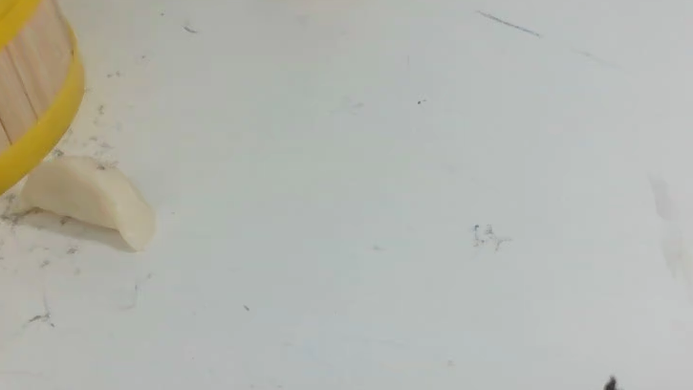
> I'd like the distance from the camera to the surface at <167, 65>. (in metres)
0.434 metres
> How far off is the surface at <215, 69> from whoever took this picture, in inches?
16.8 inches
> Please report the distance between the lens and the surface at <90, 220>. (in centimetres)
33.5 centimetres
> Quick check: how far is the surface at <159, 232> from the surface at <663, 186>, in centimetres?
19.4 centimetres
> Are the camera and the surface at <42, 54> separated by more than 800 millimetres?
no
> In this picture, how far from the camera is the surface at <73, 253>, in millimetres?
336 millimetres
